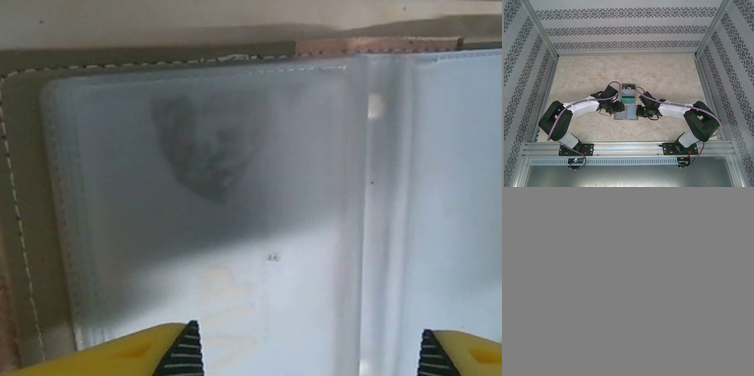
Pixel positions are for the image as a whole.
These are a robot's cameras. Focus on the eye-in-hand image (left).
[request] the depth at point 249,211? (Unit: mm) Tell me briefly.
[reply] The range from the camera to point 249,211 is 109 mm.
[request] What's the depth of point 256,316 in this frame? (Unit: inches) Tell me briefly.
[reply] Point 256,316 has a depth from the camera of 4.6 in.
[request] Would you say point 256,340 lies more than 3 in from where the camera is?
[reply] Yes
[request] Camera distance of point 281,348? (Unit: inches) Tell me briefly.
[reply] The range from the camera to point 281,348 is 4.8 in.
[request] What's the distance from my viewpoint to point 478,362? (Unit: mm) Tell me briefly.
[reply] Along the camera's viewing axis, point 478,362 is 75 mm out.
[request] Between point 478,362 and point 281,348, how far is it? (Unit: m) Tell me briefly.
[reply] The estimated distance from point 478,362 to point 281,348 is 0.056 m.
